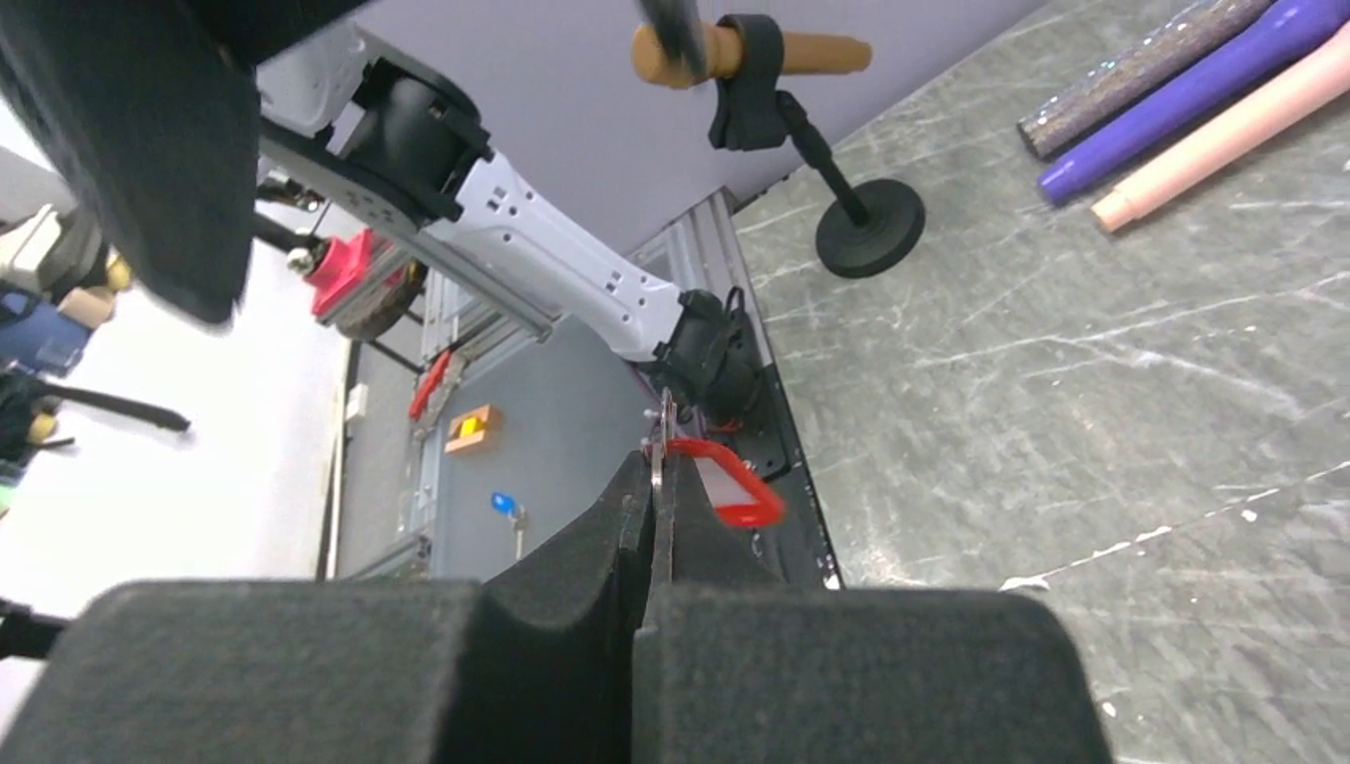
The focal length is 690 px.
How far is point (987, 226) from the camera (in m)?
0.61
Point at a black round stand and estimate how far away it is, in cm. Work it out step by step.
Position in the image: (860, 250)
Opposite edges: (824, 262), (917, 195)
Apparent size = √((917 - 824)² + (262 - 195)²) = 115 px
Actual size ≈ 10.6 cm
Distance from the camera = focal length × actual size / apparent size = 690 × 10.6 / 115 = 63.6 cm
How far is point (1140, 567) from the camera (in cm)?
42.9
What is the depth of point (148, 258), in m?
0.10
